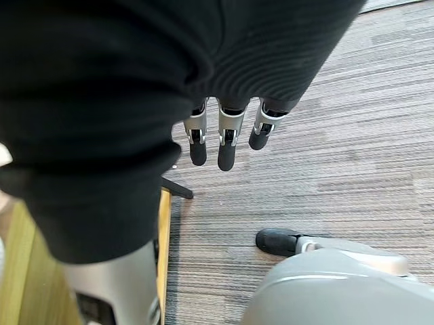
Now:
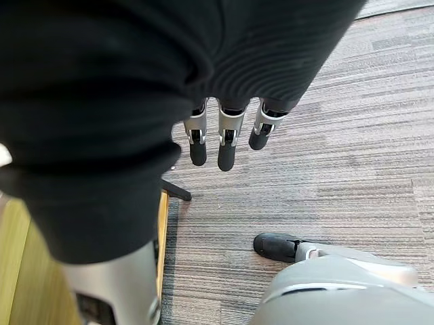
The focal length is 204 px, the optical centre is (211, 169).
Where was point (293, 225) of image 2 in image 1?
[295, 220]
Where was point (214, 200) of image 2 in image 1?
[216, 197]
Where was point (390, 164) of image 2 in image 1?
[390, 157]
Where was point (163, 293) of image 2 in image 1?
[168, 290]
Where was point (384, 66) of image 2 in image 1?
[384, 60]
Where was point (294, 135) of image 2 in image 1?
[294, 132]
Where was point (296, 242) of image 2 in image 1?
[297, 237]
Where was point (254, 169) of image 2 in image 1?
[255, 166]
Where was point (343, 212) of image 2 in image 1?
[343, 206]
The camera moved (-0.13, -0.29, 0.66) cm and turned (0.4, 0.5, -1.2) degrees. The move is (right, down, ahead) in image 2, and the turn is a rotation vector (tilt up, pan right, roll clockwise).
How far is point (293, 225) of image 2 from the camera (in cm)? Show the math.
Same point in image 1: (295, 220)
Lens distortion: small
With the camera's turn undone = (295, 220) rotated by (-0.4, -0.5, 1.2) degrees = (292, 223)
Shift in y = 223 - 225 = -2 px, too small to triangulate
Estimated depth ~ 51.7 cm
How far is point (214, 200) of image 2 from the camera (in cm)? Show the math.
Same point in image 1: (216, 197)
Lens distortion: small
With the camera's turn undone = (216, 197) rotated by (-0.4, -0.5, 1.2) degrees = (214, 199)
Shift in y = 199 - 200 = -1 px, too small to triangulate
Estimated depth ~ 60.2 cm
